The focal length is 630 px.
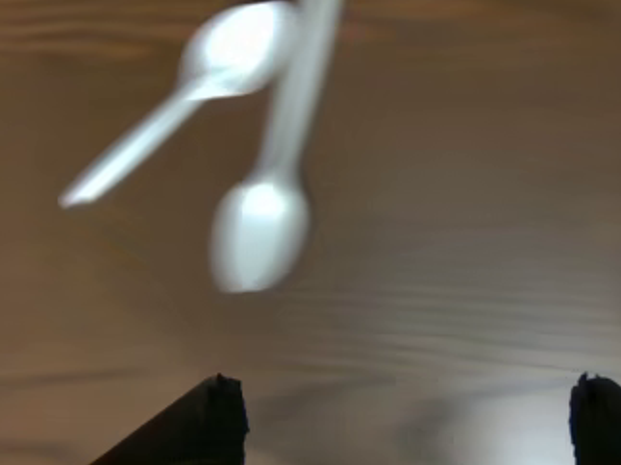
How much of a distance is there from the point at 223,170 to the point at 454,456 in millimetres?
201

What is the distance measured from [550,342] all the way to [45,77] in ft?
1.046

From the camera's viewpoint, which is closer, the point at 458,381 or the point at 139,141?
the point at 458,381

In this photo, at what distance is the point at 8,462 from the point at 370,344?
25.1 cm

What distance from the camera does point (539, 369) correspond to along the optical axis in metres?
0.317

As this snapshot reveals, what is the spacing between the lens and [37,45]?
376 mm

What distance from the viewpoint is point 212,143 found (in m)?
0.353

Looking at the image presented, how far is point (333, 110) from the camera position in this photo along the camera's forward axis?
32.8 cm

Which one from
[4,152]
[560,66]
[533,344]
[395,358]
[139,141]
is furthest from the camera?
[4,152]

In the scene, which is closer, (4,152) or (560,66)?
(560,66)

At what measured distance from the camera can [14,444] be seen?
0.428 meters

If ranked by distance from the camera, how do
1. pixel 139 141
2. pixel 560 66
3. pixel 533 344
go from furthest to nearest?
pixel 139 141
pixel 533 344
pixel 560 66

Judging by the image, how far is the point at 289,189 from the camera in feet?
1.112

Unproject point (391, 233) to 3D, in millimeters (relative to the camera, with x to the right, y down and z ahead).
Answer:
(43, 0, 330)

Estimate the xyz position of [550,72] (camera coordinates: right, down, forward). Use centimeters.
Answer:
(11.8, -7.9, 29.1)

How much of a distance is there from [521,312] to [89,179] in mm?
255

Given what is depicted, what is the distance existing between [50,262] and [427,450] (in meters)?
0.245

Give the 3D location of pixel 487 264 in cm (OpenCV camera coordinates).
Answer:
(9.2, 1.7, 31.6)

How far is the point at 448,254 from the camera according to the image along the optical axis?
322 millimetres

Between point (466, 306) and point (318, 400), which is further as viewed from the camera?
point (318, 400)

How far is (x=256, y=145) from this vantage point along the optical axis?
13.57 inches

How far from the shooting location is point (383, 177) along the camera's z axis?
0.326m

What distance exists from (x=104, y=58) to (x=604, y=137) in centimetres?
27.4
